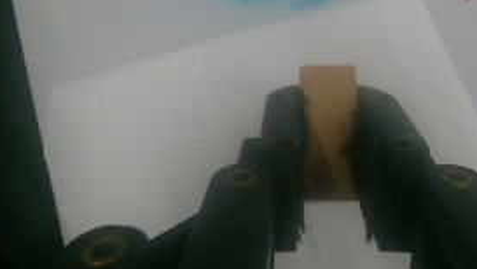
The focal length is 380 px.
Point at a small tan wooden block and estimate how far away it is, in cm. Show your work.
Position in the image: (325, 81)
Edge pixels: (327, 67), (327, 200)
Span in the image = 200 − 67 = 133 px
Actual span ≈ 3.6 cm
Distance from the camera = focal length × actual span ÷ span in the image = 380 × 3.6 ÷ 133 = 10.3 cm
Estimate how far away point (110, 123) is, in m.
0.136
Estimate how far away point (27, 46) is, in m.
0.141
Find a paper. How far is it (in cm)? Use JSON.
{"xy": [151, 119], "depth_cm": 13.8}
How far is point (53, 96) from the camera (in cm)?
13.6
